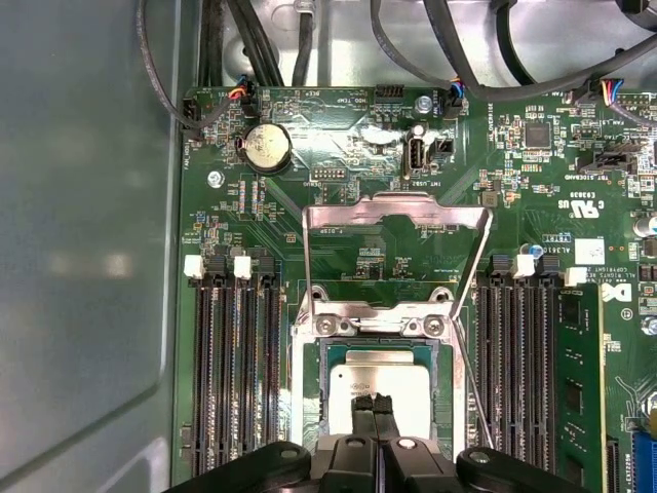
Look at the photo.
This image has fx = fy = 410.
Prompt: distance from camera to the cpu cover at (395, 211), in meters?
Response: Estimated at 0.130 meters.

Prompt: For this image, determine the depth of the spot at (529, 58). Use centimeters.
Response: It's roughly 20.0 centimeters from the lens.

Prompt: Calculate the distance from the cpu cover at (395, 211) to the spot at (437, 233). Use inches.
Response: 2.3 inches

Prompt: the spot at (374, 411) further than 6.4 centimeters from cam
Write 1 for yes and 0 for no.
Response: 1

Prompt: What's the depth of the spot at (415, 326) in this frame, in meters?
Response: Somewhere near 0.174 meters.

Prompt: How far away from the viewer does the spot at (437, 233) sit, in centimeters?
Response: I'd estimate 18.2 centimeters.

